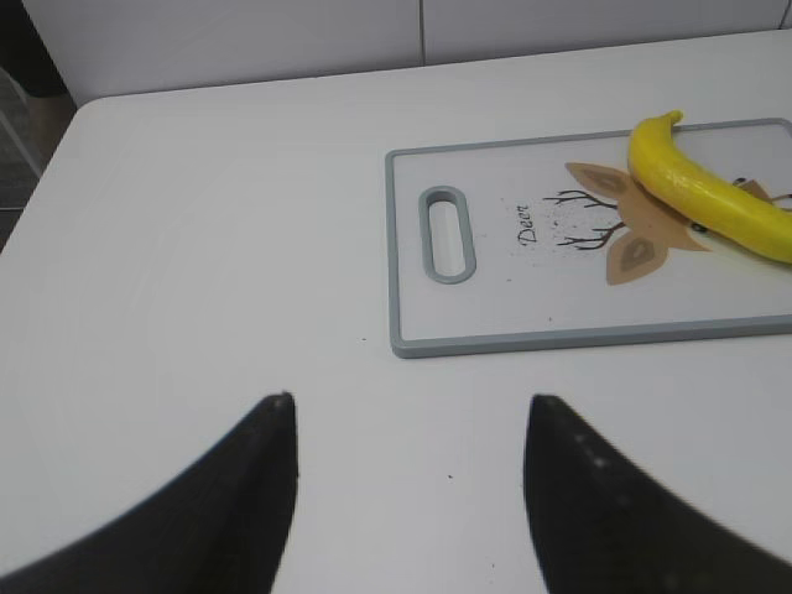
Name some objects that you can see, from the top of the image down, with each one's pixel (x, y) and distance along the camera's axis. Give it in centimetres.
- yellow banana: [655, 161], 48.2 cm
- white cutting board: [567, 249], 46.6 cm

